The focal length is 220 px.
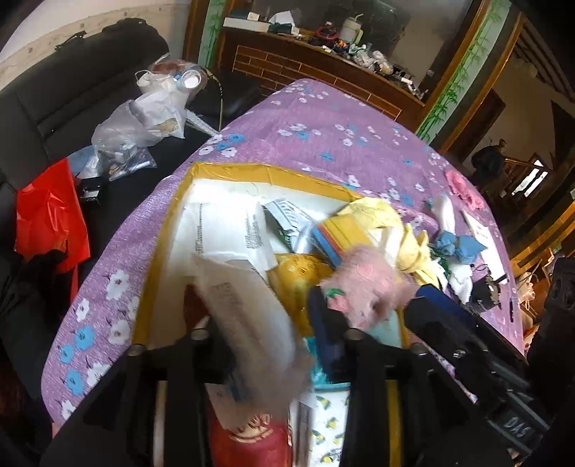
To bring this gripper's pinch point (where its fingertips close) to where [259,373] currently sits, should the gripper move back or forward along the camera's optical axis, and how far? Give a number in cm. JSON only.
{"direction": "back", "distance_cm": 4.9}

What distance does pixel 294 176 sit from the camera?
198 mm

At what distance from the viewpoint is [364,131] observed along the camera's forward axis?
0.415 metres

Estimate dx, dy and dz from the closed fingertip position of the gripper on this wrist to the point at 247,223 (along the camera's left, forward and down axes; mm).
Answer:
(24, 53, -45)

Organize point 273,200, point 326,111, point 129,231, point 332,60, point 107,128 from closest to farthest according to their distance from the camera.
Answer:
point 129,231
point 273,200
point 326,111
point 107,128
point 332,60

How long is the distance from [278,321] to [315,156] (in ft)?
0.818

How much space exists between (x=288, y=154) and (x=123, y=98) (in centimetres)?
74.8

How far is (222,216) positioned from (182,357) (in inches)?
5.10

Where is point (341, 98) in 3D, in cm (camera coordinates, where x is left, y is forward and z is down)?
(-17.1, 49.0, -36.9)

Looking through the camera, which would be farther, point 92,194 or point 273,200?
point 92,194

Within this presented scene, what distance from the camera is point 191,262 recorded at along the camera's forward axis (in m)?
0.155

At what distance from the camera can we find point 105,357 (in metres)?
0.102

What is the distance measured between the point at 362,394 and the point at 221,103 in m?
1.021

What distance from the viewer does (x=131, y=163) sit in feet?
1.768

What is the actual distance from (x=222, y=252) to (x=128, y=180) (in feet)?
1.873

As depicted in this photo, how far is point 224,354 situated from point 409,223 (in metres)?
0.287

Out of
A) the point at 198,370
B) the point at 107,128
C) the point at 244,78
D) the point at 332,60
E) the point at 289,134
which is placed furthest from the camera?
the point at 244,78

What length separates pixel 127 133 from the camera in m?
0.506

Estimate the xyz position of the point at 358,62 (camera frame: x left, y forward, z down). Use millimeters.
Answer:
(-380, 745, -815)

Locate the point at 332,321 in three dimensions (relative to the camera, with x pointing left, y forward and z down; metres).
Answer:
(-0.025, 0.093, 0.039)

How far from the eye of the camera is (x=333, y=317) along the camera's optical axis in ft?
0.314

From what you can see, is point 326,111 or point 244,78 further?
point 244,78

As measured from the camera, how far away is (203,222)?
0.572ft

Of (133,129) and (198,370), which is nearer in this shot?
(198,370)

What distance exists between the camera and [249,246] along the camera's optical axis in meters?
0.175

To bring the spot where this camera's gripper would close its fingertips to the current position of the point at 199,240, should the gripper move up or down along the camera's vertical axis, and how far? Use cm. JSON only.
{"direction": "up", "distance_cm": 3.2}

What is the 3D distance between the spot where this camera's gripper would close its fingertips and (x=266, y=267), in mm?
39
